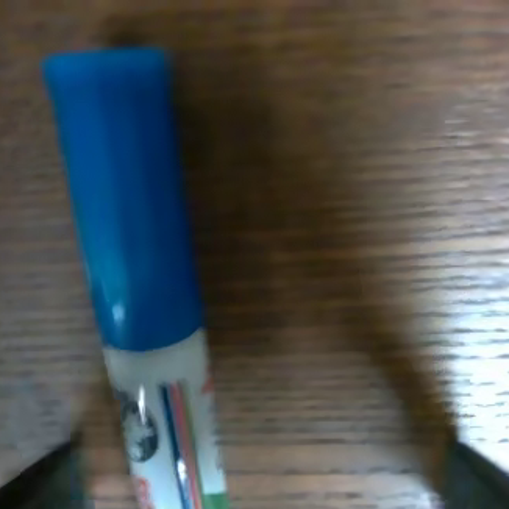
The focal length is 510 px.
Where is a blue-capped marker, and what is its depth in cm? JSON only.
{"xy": [108, 85], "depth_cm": 5.8}
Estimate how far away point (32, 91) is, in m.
0.073
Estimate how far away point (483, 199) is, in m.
0.078
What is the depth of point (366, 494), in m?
0.100
